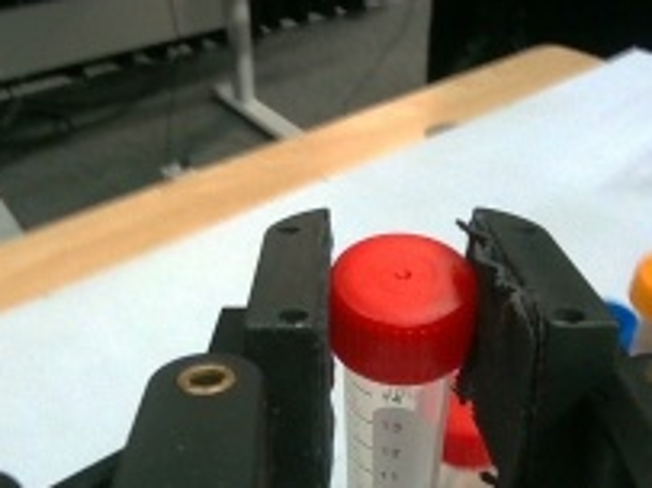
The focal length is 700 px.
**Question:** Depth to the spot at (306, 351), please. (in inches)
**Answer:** 2.9

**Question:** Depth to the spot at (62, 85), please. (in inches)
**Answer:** 85.8

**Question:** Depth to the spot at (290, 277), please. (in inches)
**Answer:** 3.4

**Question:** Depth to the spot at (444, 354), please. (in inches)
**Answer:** 3.5

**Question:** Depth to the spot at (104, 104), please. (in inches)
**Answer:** 81.6

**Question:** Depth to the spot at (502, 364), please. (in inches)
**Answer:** 3.3

